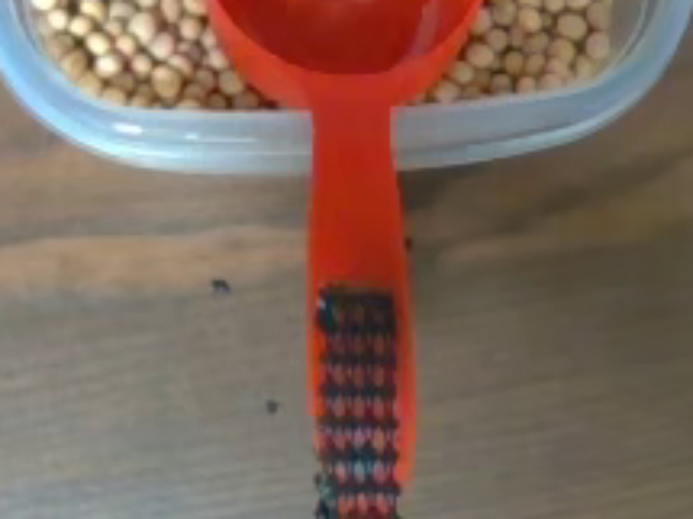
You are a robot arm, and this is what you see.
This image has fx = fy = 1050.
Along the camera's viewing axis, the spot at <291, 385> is 29 cm out.
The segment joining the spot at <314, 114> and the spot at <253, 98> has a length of 3 cm.
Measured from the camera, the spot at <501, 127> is 23 cm away.
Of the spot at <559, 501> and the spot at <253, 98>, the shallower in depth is the spot at <253, 98>.
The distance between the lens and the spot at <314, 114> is 22 cm.
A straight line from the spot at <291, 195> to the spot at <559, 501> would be 11 cm long.
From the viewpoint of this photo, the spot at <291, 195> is 30 cm away.
